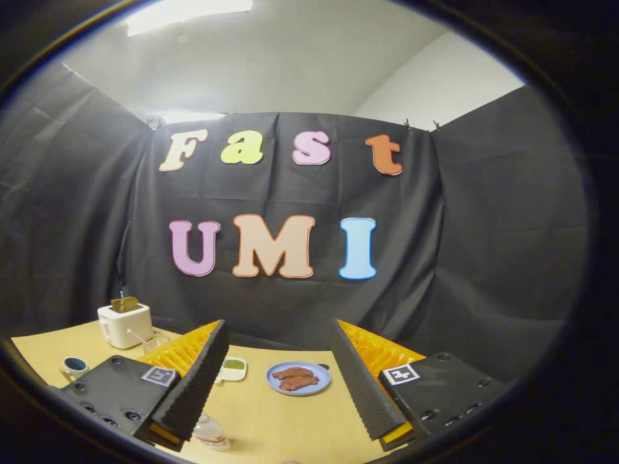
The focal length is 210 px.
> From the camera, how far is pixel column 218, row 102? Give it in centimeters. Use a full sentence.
Pixel column 218, row 102 appears at a camera distance of 112.6cm.
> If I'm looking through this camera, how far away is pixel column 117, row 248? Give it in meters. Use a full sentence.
Pixel column 117, row 248 lies at roughly 0.945m from the camera.
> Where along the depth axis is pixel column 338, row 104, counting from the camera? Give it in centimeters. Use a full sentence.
The camera is separated from pixel column 338, row 104 by 131.6cm.
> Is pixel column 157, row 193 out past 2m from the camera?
no
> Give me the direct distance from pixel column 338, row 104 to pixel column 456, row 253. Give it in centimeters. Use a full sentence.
Taking depth into account, pixel column 338, row 104 and pixel column 456, row 253 are 138.8cm apart.
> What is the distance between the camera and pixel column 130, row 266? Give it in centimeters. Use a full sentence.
The depth of pixel column 130, row 266 is 96.0cm.
